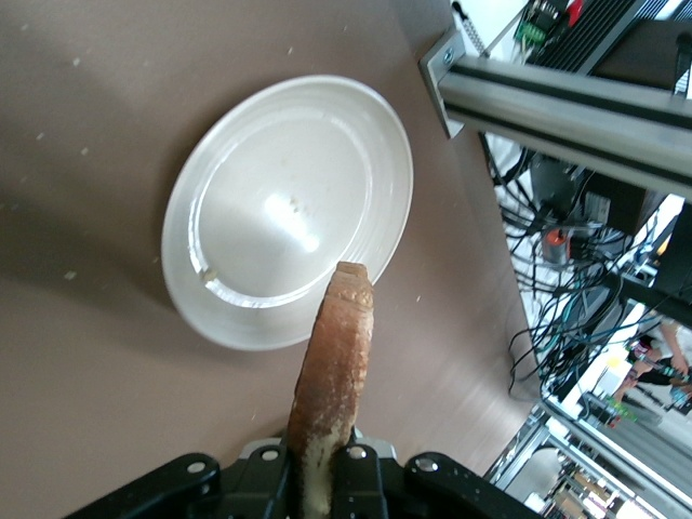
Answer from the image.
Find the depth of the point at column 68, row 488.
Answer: Roughly 29.9 centimetres.
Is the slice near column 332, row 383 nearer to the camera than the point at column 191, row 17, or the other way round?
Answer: The slice near column 332, row 383.
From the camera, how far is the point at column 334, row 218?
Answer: Roughly 33.5 centimetres.
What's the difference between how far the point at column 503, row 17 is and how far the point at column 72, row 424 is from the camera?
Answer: Roughly 9.0 centimetres.
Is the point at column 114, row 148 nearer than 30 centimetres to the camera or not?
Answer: Yes.
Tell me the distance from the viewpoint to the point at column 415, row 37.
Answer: Roughly 30.7 centimetres.
